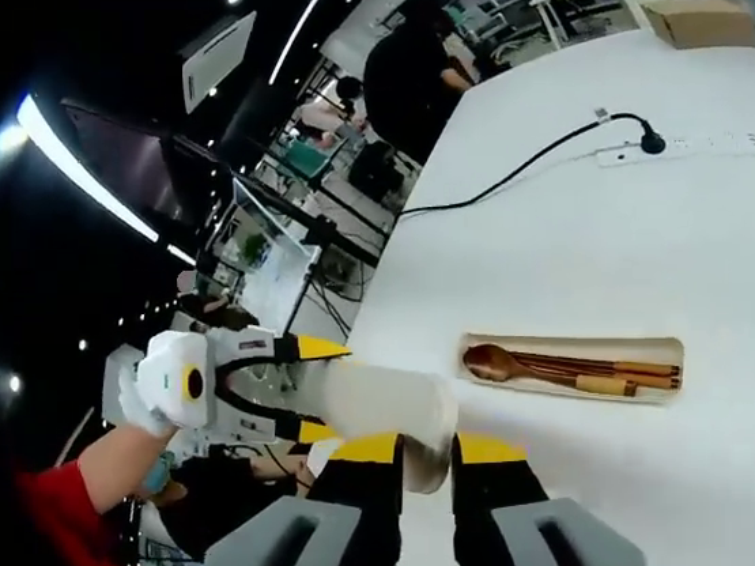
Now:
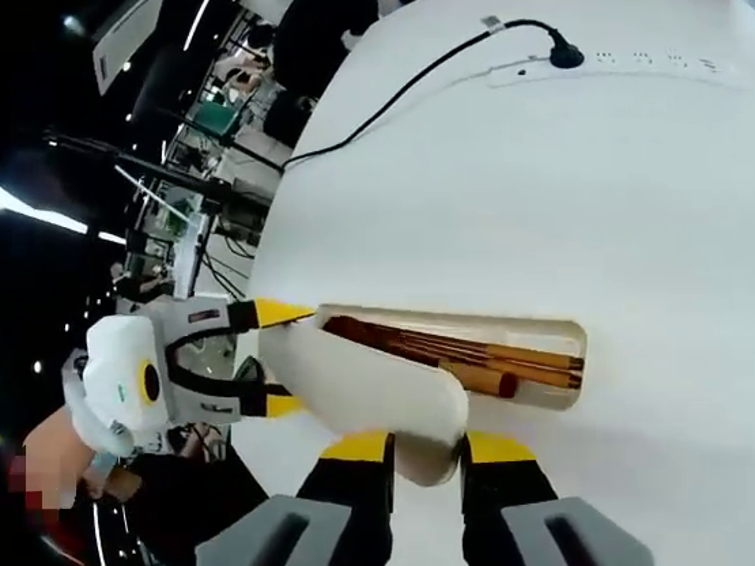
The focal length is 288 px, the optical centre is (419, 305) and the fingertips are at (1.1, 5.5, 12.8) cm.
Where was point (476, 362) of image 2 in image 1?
[606, 375]
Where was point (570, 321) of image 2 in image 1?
[671, 338]
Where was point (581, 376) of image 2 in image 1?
[679, 379]
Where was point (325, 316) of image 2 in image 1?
[465, 345]
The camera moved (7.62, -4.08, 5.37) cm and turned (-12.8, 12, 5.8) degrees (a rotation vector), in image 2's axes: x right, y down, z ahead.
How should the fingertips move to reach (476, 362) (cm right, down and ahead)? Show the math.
In image 1: (606, 375)
Lens distortion: too large to triangulate
Estimated depth ≈ 18.2 cm
Right of the camera = (x - centre x) × depth / focal length = (476 - 419) × 18.2 / 288 = 3.6 cm
Down from the camera = (y - centre y) × depth / focal length = (362 - 305) × 18.2 / 288 = 3.6 cm
Offset = (right, down, depth) - fingertips = (3.6, 3.6, 18.2) - (1.1, 5.5, 12.8) = (2.5, -1.9, 5.4) cm
Is that point where the fingertips would close? no
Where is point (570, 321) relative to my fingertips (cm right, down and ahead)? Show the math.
In image 1: (671, 338)
Lens distortion: significant, but it mostly cancels in the depth
Without the rotation = (671, 338) rotated by (12.8, -12, -5.8) degrees = (580, 254)
Parallax in y = 254 - 321 = -67 px
Pixels from centre = 254 - 305 = -51 px
Depth = (focal length × move down - pixels from centre × move ahead) / parallax = (288 × (-4.08) - (-51) × 5.37) / (-67) = (-1175.04 - (-273.87)) / (-67) = -901.17 / (-67) = 13.5 cm
Right of the camera ≈ 7.8 cm
Down from the camera ≈ 0.9 cm
Offset = (right, down, depth) - fingertips = (7.8, 0.9, 13.5) - (1.1, 5.5, 12.8) = (6.7, -4.6, 0.7) cm
Is that point where the fingertips would close? no
